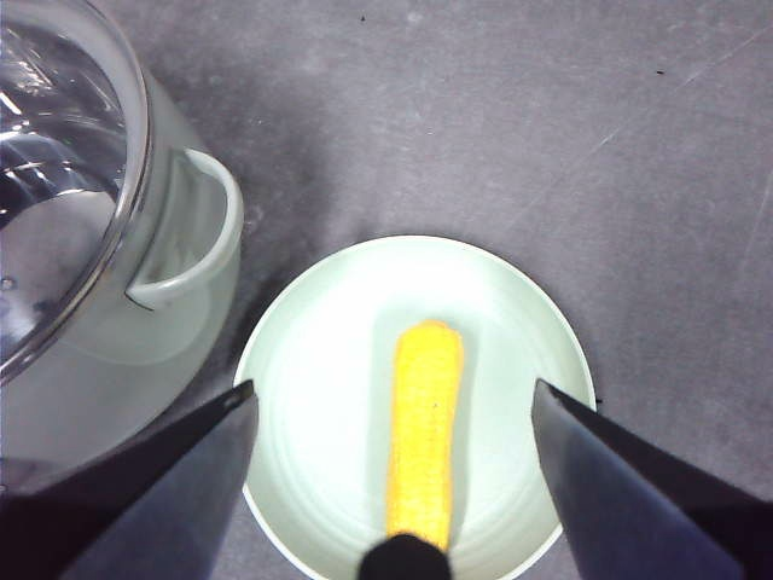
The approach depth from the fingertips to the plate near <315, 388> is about 167 mm.
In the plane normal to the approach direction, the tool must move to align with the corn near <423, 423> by 14 mm right and 95 mm down.
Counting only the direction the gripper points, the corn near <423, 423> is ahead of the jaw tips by 123 mm.
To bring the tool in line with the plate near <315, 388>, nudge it left.
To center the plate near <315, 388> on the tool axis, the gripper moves 48 mm left and 102 mm down.
